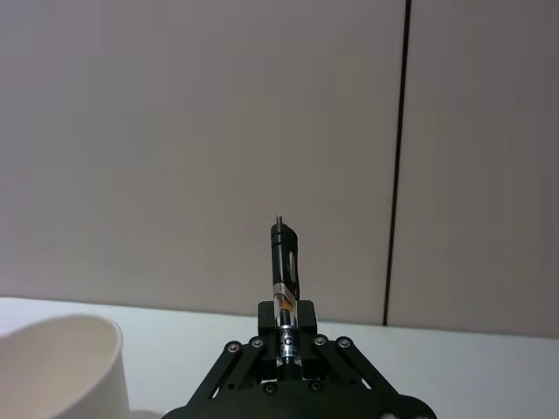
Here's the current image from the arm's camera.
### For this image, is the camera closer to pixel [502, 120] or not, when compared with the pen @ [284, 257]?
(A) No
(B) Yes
A

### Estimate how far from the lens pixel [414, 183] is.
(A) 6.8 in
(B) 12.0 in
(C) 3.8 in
B

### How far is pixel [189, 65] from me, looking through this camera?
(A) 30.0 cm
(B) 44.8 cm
A

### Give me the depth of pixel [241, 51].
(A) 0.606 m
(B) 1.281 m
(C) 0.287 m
C

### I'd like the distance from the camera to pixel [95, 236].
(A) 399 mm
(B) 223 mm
A

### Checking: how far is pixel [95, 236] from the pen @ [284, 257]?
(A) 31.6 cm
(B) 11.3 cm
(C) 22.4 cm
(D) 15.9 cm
A

